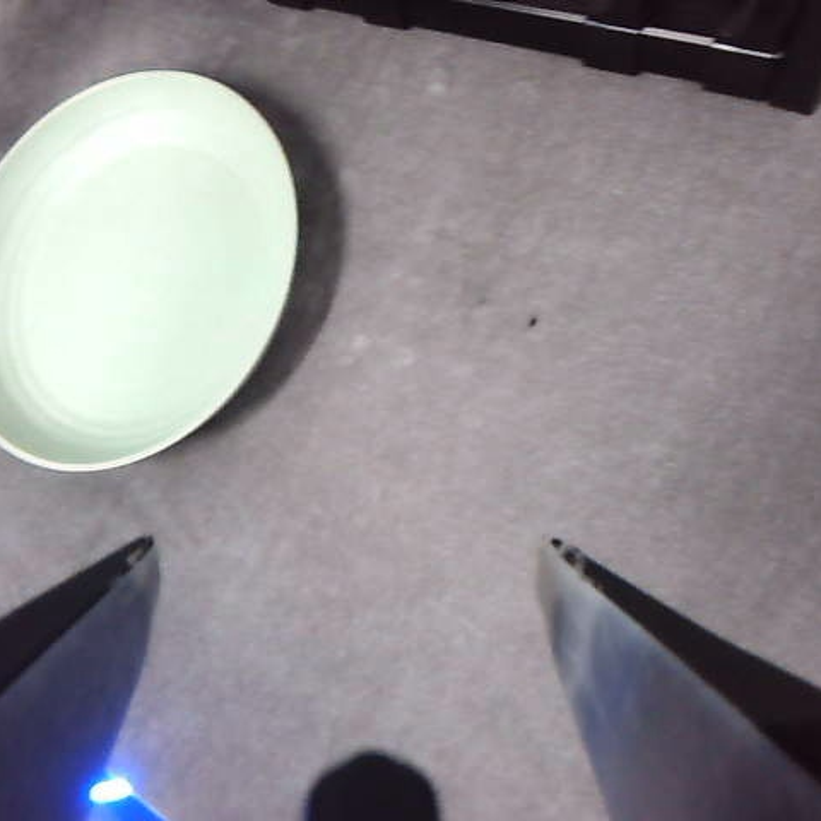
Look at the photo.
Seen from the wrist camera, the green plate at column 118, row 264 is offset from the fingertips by 12.4 cm left.
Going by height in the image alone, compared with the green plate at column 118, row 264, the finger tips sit lower.
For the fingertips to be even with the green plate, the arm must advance 28.0 cm.
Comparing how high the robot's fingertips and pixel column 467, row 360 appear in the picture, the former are lower.
